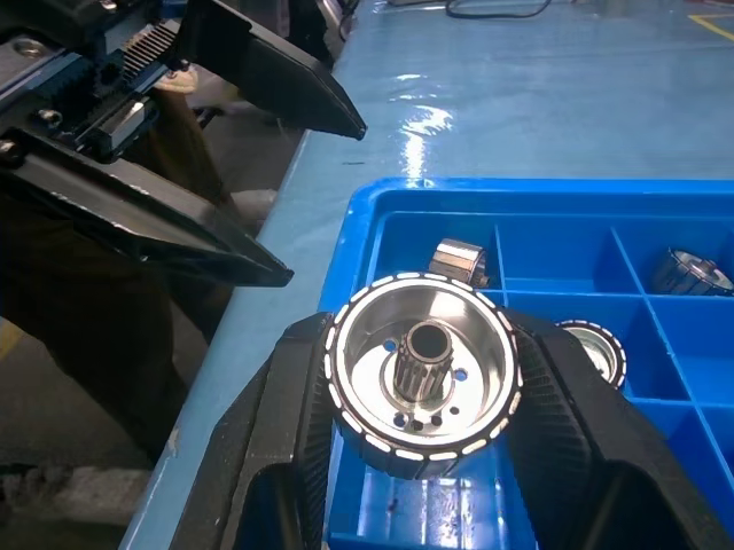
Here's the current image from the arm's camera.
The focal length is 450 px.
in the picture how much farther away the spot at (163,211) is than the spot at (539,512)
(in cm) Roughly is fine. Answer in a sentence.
The distance from the camera to the spot at (163,211) exceeds that to the spot at (539,512) by 3cm.

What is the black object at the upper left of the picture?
It is a robotic gripper with two black fingers.

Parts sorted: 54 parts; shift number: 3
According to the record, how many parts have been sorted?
54 parts

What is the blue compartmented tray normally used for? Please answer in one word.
Organizing

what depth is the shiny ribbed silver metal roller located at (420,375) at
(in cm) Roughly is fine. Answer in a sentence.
From the lens, the shiny ribbed silver metal roller located at (420,375) is about 8cm away.

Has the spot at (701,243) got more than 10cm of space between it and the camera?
yes

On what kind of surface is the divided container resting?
A glossy blue tabletop

